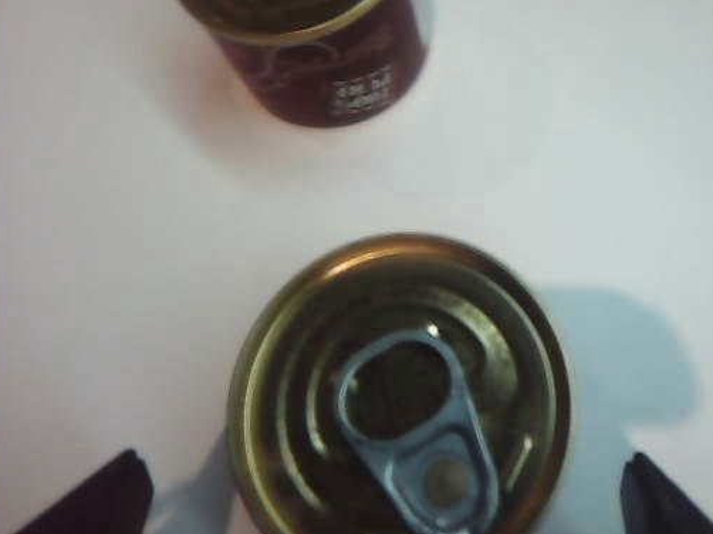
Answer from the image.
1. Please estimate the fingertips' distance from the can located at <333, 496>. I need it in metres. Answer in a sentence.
The gap between the jaw tips and the can located at <333, 496> is about 0.010 metres.
